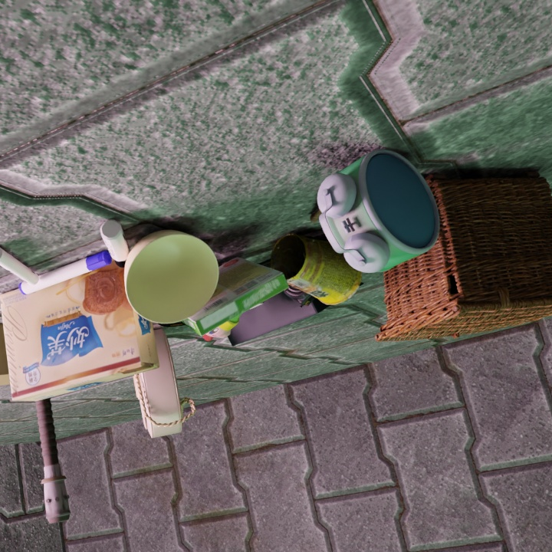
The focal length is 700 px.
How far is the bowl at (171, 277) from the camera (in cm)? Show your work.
Edge pixels: (123, 274), (218, 274)
Real size parallel to the image plane ≈ 11.9 cm
Size in pixels = 218 − 123 = 95 px
Depth = focal length × real size / size in pixels = 700 × 11.9 / 95 = 87.7 cm
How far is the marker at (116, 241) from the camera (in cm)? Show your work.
Edge pixels: (106, 220), (123, 263)
Real size parallel to the image plane ≈ 5.6 cm
Size in pixels = √((123 − 106)² + (263 − 220)²) = 46 px
Depth = focal length × real size / size in pixels = 700 × 5.6 / 46 = 85.2 cm
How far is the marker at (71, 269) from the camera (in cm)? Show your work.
Edge pixels: (20, 290), (111, 256)
Real size parallel to the image plane ≈ 12.8 cm
Size in pixels = √((111 − 20)² + (290 − 256)²) = 97 px
Depth = focal length × real size / size in pixels = 700 × 12.8 / 97 = 92.4 cm
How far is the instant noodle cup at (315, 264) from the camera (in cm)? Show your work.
Edge pixels: (273, 246), (358, 288)
Real size parallel to the image plane ≈ 13.5 cm
Size in pixels = √((358 − 273)² + (288 − 246)²) = 95 px
Depth = focal length × real size / size in pixels = 700 × 13.5 / 95 = 99.5 cm
